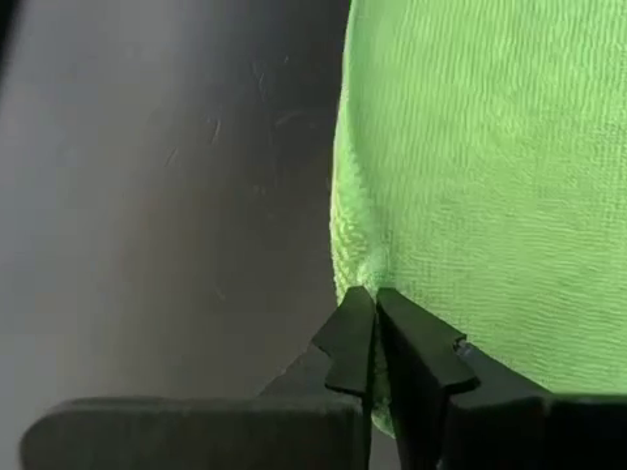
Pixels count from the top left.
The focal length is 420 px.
Of point (67, 41) and point (452, 210), the more distant from the viewpoint is point (67, 41).
Between point (319, 379) and point (149, 58), the distance is 24.3 cm.
Point (41, 283) lies at roughly 27.6 cm from the camera.
The actual distance between point (259, 239) and point (67, 41) is close to 20.6 cm.
From where the picture was taken, point (259, 239) is about 20.3 cm away.
In camera coordinates, point (559, 250) has a depth of 13.0 cm.
Seen from the camera, point (319, 379) lies at a depth of 6.1 cm.
